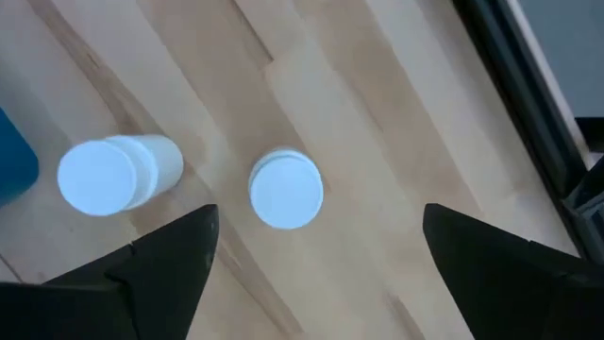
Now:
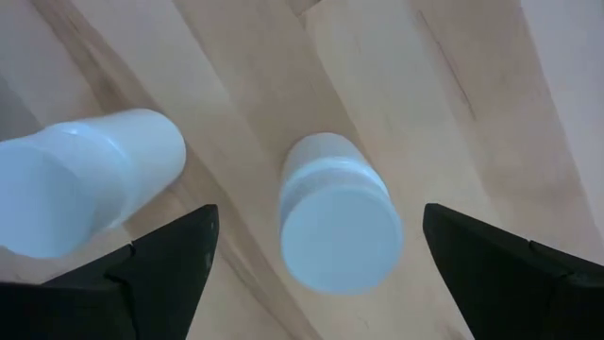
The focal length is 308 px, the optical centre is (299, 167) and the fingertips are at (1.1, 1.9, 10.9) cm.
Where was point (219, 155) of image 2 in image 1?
[208, 166]
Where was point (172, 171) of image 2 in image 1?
[175, 175]
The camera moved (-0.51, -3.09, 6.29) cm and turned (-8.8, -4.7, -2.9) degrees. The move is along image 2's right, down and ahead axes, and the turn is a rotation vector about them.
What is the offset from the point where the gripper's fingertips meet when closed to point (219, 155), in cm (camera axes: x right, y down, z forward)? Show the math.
Same point in image 1: (208, 166)
Lens distortion: small
Corrected for the turn = (208, 166) rotated by (8.8, 4.7, 2.9) degrees = (235, 115)
Shift in y = 115 - 155 = -40 px
Pixels from centre = 115 - 167 = -52 px
Depth = (focal length * move down - pixels from centre * move ahead) / shift = (308 * (-3.09) - (-52) * 6.29) / (-40) = (-951.72 - (-327.08)) / (-40) = -624.64 / (-40) = 15.6 cm
Right of the camera = (x - centre x) * depth / focal length = (219 - 299) * 15.6 / 308 = -4.1 cm
Down from the camera = (y - centre y) * depth / focal length = (155 - 167) * 15.6 / 308 = -0.6 cm
From the fingertips = (right, down, depth) - fingertips = (-4.1, -0.6, 15.6) - (1.1, 1.9, 10.9) = (-5.2, -2.5, 4.7) cm
Between the fingers? no
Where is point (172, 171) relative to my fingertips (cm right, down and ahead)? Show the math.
Same point in image 1: (175, 175)
Lens distortion: small
Corrected for the turn = (175, 175) rotated by (8.8, 4.7, 2.9) degrees = (203, 122)
Shift in y = 122 - 171 = -49 px
Pixels from centre = 122 - 167 = -45 px
Depth = (focal length * move down - pixels from centre * move ahead) / shift = (308 * (-3.09) - (-45) * 6.29) / (-49) = (-951.72 - (-283.05)) / (-49) = -668.67 / (-49) = 13.6 cm
Right of the camera = (x - centre x) * depth / focal length = (172 - 299) * 13.6 / 308 = -5.6 cm
Down from the camera = (y - centre y) * depth / focal length = (171 - 167) * 13.6 / 308 = 0.2 cm
From the fingertips = (right, down, depth) - fingertips = (-5.6, 0.2, 13.6) - (1.1, 1.9, 10.9) = (-6.7, -1.7, 2.7) cm
Between the fingers? no
